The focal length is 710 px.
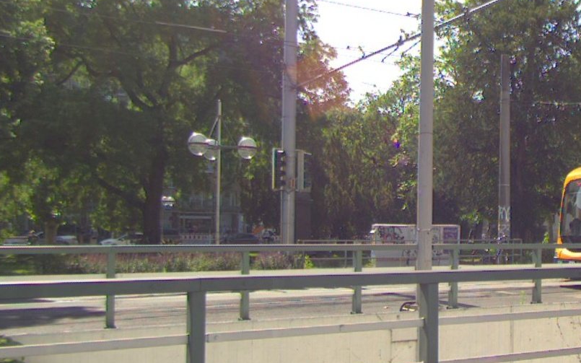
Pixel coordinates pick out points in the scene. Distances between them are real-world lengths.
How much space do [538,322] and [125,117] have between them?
26.1 m

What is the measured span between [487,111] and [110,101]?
1677cm

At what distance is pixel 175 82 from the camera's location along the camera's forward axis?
47.1 meters

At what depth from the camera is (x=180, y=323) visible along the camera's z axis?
849 cm

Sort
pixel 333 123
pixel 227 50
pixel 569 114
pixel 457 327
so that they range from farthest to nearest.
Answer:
pixel 333 123 → pixel 227 50 → pixel 569 114 → pixel 457 327

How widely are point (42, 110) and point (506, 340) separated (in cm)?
2682

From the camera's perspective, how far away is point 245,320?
8.68 meters

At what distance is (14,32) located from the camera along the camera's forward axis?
23519 millimetres

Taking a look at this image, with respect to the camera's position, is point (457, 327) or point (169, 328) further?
point (457, 327)

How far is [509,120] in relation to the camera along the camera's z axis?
89.6 ft

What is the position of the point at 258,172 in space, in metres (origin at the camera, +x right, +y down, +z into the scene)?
(-1.83, -0.57, 46.61)

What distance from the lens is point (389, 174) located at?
49.3 metres

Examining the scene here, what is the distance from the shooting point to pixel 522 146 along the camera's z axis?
27.1m

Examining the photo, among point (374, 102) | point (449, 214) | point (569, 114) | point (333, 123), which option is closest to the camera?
point (449, 214)

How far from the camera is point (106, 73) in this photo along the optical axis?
109 feet

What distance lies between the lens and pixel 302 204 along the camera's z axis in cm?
3539

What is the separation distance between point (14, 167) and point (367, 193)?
20.2 meters

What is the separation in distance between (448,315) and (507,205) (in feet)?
68.4

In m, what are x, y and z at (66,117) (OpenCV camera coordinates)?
(-8.94, -2.49, 31.97)

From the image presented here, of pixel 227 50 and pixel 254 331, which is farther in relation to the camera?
pixel 227 50

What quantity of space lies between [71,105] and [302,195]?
10.7 metres

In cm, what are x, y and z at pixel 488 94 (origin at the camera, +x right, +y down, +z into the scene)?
(787, -337, 2760)

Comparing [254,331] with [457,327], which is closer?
[254,331]
